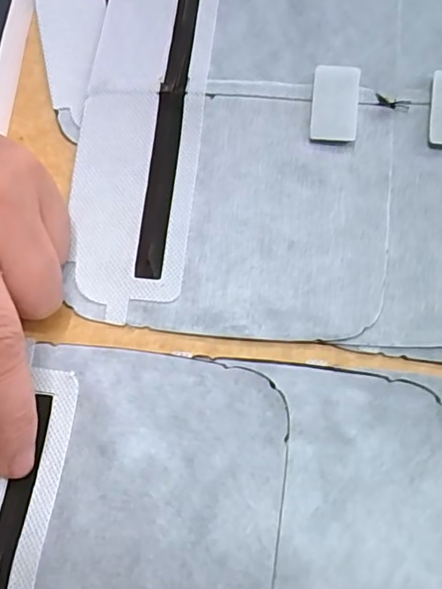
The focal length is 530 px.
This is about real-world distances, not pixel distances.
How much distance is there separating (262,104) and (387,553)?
0.593 ft

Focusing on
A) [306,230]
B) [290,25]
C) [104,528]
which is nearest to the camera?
[104,528]

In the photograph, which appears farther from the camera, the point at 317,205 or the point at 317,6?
the point at 317,6

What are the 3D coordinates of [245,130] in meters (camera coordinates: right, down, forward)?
(0.010, -0.069, 0.228)

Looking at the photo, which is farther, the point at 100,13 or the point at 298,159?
the point at 100,13

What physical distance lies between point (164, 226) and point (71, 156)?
2.17 inches

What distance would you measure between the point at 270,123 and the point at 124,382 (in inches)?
4.85

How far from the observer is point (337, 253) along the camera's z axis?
21.3 cm

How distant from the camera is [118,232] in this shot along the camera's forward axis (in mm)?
220

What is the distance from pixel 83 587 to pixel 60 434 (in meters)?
0.053

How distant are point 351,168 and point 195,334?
0.309 feet

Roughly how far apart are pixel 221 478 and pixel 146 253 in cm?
9.0

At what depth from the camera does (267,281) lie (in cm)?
21.1

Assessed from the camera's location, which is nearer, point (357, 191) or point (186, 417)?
point (186, 417)

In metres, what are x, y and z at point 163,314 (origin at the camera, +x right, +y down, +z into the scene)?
(-0.023, 0.008, 0.209)

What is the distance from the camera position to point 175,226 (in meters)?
0.216

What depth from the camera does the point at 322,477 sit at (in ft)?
0.613

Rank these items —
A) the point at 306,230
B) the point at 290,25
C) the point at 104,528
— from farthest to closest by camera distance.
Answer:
1. the point at 290,25
2. the point at 306,230
3. the point at 104,528

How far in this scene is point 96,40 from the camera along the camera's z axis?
0.804 feet

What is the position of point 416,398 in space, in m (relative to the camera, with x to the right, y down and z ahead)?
(0.072, 0.038, 0.194)

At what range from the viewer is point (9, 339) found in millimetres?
172

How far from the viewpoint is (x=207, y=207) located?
21.8cm

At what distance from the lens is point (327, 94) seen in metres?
0.226
